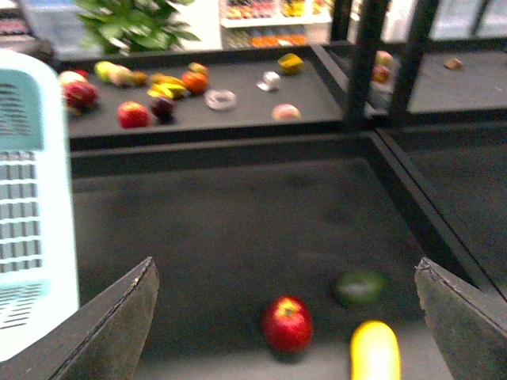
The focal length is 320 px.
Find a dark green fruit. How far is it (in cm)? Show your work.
Position in the image: (359, 286)
Edge pixels: (358, 271), (362, 304)
Apparent size = sqrt((362 - 358)^2 + (304 - 271)^2) = 33 px
Physical size ≈ 5.2 cm
Depth = focal length * physical size / apparent size = 320 * 5.2 / 33 = 50.4 cm
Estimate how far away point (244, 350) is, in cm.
47.9
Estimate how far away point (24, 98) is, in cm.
33.7
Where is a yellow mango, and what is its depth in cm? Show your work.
Position in the image: (375, 353)
Edge pixels: (350, 349), (399, 349)
Apparent size = 399 - 350 = 49 px
Physical size ≈ 6.8 cm
Depth = focal length * physical size / apparent size = 320 * 6.8 / 49 = 44.4 cm
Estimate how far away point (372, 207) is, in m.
0.709
